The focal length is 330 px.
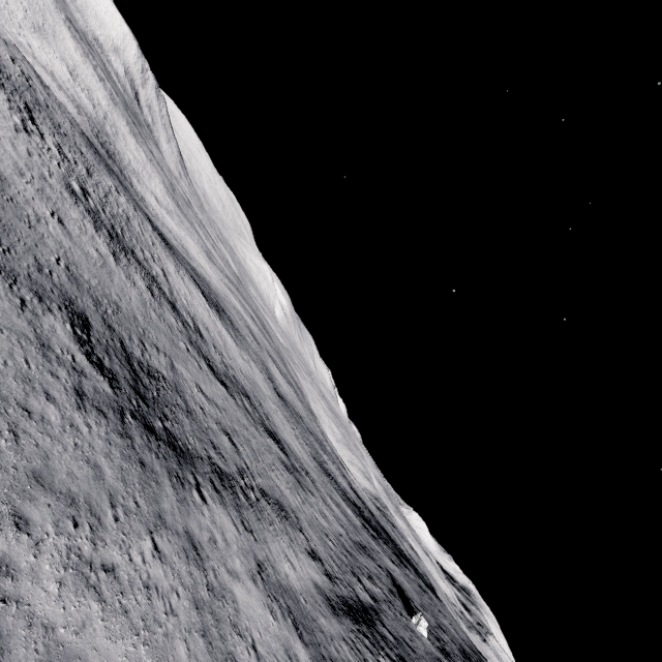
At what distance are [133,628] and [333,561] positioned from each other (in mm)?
19015

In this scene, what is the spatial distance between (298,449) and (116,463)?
31892 mm

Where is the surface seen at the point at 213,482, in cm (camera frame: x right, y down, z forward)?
(-555, 717, 1566)

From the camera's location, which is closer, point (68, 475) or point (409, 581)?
point (68, 475)

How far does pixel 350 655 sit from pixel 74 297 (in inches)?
847

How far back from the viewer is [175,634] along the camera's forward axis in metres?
8.70

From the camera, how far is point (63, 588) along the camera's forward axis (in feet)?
23.0

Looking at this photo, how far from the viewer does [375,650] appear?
18953mm

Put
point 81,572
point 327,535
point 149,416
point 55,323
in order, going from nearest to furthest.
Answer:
point 81,572
point 55,323
point 149,416
point 327,535

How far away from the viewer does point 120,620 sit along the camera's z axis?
7648mm

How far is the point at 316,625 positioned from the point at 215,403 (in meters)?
13.8

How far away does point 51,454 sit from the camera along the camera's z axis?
28.9 feet

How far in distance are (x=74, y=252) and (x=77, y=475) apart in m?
13.8

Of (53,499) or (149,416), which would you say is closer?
(53,499)

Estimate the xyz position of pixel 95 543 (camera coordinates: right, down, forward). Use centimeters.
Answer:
(-587, 530, 826)

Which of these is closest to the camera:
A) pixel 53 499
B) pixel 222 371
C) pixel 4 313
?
pixel 53 499

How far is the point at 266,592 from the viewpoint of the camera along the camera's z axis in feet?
45.0

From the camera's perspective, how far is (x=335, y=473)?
192 feet

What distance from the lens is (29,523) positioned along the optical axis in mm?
7195

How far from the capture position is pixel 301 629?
558 inches

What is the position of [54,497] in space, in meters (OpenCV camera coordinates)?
(-6.77, 4.06, 8.09)

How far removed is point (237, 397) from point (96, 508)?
2131 centimetres

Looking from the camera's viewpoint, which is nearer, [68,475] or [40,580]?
[40,580]
